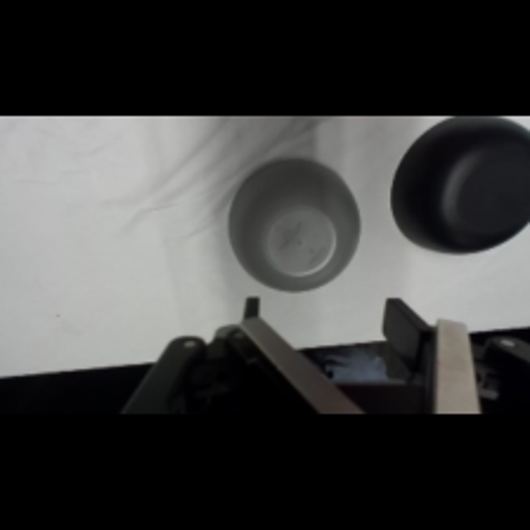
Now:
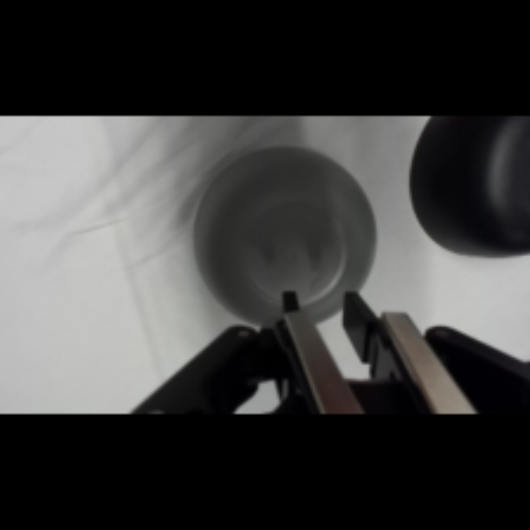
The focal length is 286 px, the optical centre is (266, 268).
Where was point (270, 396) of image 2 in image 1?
hidden
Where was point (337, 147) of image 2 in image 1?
[339, 162]
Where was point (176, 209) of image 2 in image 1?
[217, 199]
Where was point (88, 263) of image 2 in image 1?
[152, 234]
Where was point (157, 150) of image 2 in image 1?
[207, 156]
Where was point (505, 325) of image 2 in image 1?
[455, 304]
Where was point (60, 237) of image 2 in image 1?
[133, 214]
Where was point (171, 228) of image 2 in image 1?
[212, 213]
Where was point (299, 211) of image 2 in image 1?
[305, 212]
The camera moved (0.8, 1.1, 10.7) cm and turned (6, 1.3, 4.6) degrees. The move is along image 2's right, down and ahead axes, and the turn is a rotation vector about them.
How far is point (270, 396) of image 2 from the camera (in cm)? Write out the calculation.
In image 1: hidden, so can't triangulate
Depth by eye ≈ 32.2 cm
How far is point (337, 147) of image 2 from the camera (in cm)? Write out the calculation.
In image 1: (339, 162)
Lens distortion: small
With the camera's turn undone = (339, 162) rotated by (-6, -1.3, -4.6) degrees = (323, 190)
Shift in y = 190 - 147 = 43 px
Pixels from centre = 190 - 268 = -78 px
Depth = (focal length · move down - pixels from centre · move ahead) / shift = (286 · 1.1 - (-78) · 10.7) / 43 = (314.6 - (-834.6)) / 43 = 1149.2 / 43 = 26.7 cm
